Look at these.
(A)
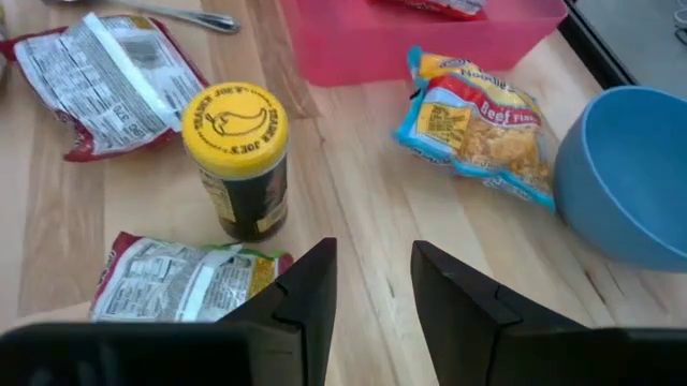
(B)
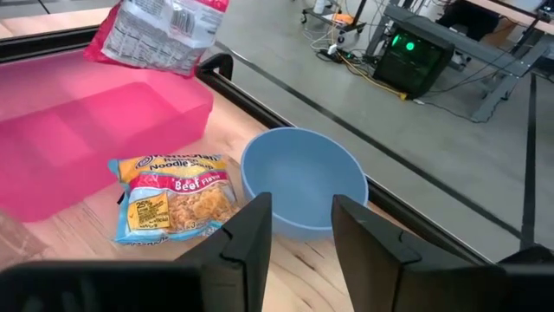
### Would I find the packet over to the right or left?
left

